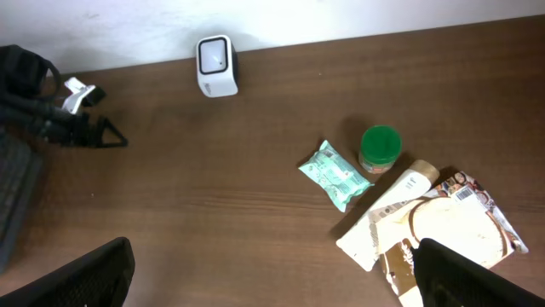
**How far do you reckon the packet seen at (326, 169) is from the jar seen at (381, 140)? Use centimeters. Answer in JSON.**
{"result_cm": 11}

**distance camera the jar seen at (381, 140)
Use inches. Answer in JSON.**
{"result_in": 19}

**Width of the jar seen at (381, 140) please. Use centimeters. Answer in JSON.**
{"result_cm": 6}

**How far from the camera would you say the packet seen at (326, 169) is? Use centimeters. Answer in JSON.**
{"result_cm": 53}

